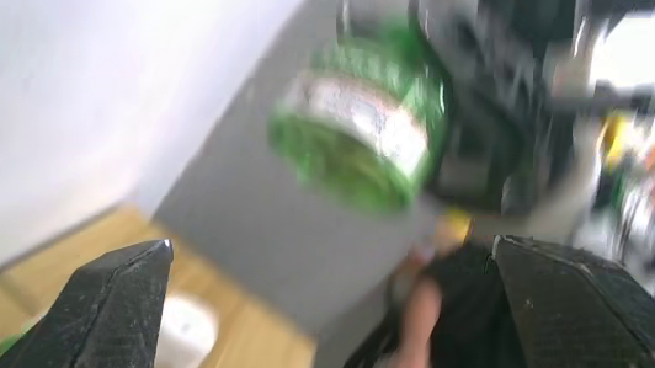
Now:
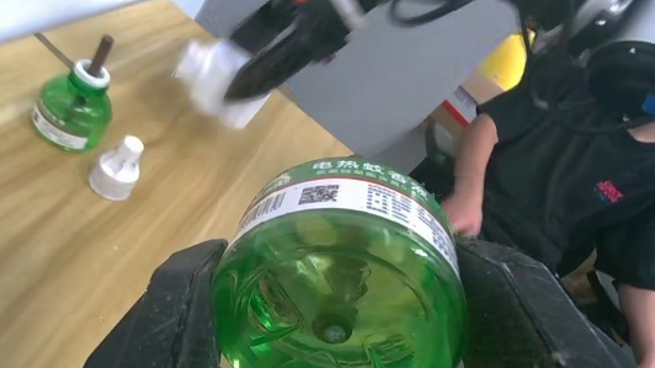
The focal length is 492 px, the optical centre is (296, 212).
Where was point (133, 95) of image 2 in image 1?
hidden
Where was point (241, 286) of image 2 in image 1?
moved
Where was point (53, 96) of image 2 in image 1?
hidden
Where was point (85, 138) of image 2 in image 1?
out of view
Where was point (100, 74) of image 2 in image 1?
hidden
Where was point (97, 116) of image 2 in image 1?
out of view
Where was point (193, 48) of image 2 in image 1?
hidden
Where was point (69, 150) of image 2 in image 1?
out of view
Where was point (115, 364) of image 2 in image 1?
on the gripper
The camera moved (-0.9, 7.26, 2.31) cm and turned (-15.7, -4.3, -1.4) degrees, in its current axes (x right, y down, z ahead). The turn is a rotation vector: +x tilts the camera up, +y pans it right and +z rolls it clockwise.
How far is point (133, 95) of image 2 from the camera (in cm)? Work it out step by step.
Same point in image 1: hidden, so can't triangulate
Depth by eye ≈ 38.7 cm
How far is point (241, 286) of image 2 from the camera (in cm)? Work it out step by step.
Same point in image 1: it moved, so can't triangulate
Depth by eye ≈ 8.5 cm
